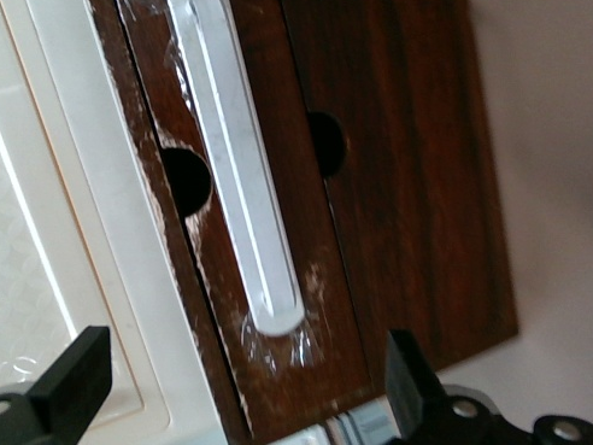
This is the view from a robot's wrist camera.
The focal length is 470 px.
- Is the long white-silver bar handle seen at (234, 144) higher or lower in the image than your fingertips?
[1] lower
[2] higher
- [2]
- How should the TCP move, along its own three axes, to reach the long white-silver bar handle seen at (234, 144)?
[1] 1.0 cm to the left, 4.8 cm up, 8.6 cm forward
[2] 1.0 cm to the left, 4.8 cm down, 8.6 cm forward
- [1]
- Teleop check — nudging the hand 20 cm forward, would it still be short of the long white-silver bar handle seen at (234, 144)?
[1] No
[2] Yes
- [1]
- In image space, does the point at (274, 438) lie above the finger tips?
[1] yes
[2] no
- [2]
